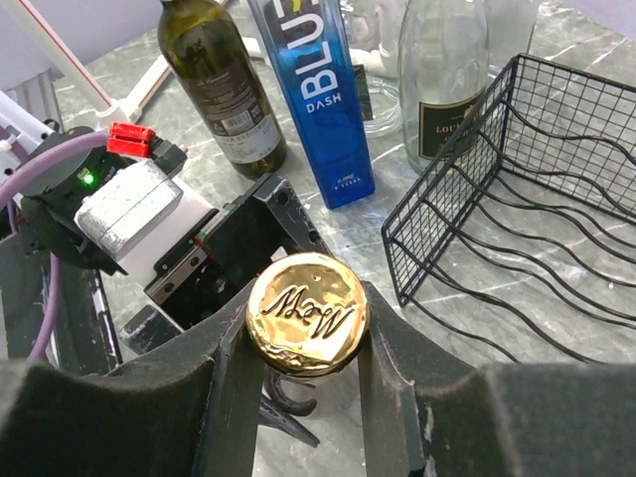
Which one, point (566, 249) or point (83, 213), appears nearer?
point (83, 213)

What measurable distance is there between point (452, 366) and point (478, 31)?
35.3 cm

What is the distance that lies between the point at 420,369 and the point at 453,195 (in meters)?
0.408

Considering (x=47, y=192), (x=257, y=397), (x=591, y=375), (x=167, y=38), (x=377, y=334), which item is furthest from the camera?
(x=167, y=38)

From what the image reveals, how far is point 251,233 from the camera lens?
26.0cm

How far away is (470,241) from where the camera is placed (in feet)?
1.430

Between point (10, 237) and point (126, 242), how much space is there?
51.1 centimetres

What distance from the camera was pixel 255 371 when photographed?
11.8cm

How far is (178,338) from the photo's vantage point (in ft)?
0.309

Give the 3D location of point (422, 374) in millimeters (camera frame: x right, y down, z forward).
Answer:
(17, 22, 71)

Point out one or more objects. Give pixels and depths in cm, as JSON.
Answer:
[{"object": "gold cap", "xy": [307, 314], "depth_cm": 10.2}]

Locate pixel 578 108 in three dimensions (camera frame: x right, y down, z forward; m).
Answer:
(0.301, -0.150, 0.485)

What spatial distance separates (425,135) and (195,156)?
0.318 meters

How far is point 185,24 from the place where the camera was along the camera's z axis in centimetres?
37.3

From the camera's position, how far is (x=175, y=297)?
24.2 centimetres

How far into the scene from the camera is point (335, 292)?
0.344 ft

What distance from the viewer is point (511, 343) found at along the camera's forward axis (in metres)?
0.380
